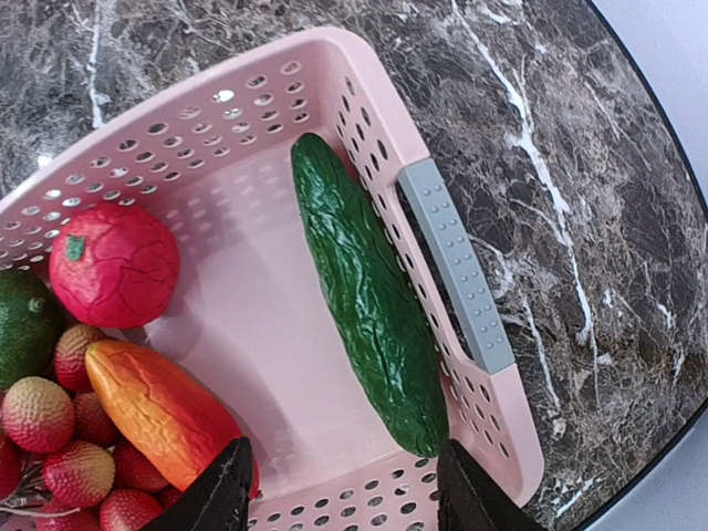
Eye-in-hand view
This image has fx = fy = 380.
[request] Could you estimate how much farther point (611, 149) is from the camera than point (394, 300) (centimetres)?
[reply] 4.5 centimeters
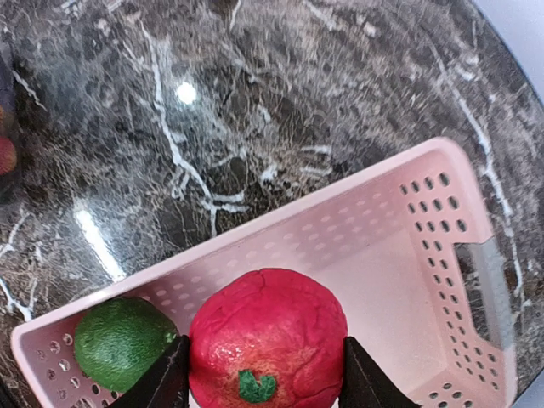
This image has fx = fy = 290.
[request] Could you estimate how much farther point (379, 326) is from the camera than point (293, 279) (centimetres)?
[reply] 10.8 centimeters
